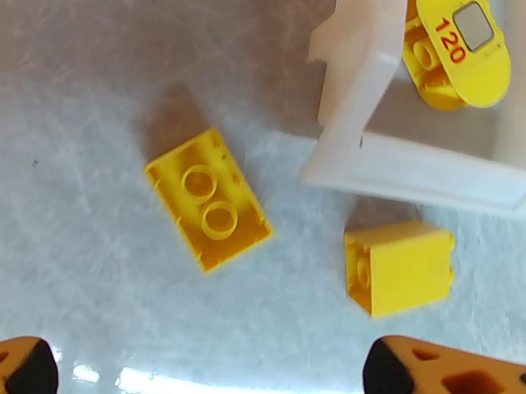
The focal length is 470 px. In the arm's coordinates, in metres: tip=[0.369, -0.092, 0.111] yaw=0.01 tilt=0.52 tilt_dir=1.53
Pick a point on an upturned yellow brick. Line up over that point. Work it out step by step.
Upturned yellow brick: pixel (209, 198)
Going straight down, the gripper lands at: (166, 245)
Gap right in the picture ≈ 0.015 m
Gap up in the picture ≈ 0.023 m
Picture right, in the arm's axes = (cos(yaw), sin(yaw)) = (cos(0.01), sin(0.01)) = (1.000, 0.010)
Picture up, in the arm's axes = (-sin(yaw), cos(yaw)) = (-0.010, 1.000)
Move = gap right × picture right + gap up × picture up = 0.015 × (1.000, 0.010) + 0.023 × (-0.010, 1.000) = (0.015, 0.023) m
Goal = tip + move = (0.369, -0.092) + (0.015, 0.023) = (0.384, -0.069) m
Distance to move = √(0.015² + 0.023²) = 0.027 m
Already lined up (within 0.02 m)? 0.027 ≥ 0.02, so no
